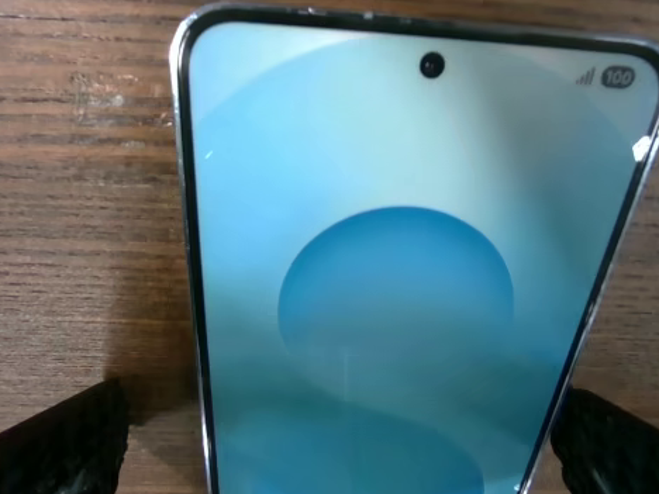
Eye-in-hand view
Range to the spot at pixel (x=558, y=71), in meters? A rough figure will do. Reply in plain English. Relative to the camera, the spot at pixel (x=558, y=71) sits at a depth of 0.06 m.
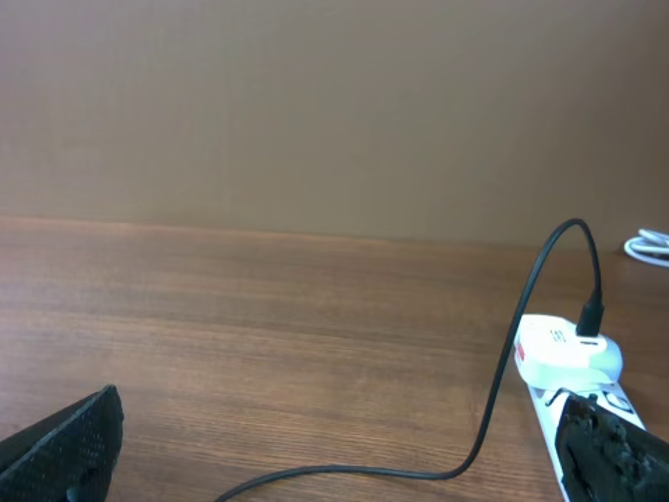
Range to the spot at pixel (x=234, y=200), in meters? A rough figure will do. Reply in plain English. Relative to the camera, the spot at pixel (x=234, y=200) sits at a depth of 0.65 m.
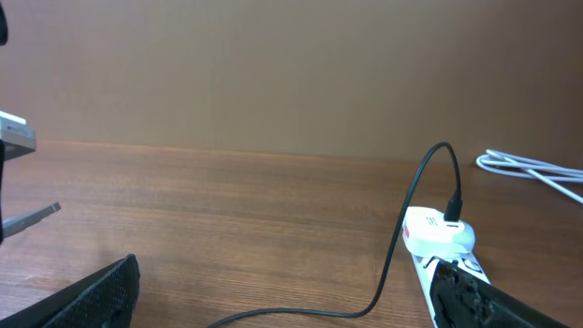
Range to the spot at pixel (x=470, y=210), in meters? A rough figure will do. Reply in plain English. Relative to the camera, the spot at pixel (x=470, y=210) sits at a depth of 0.47 m.
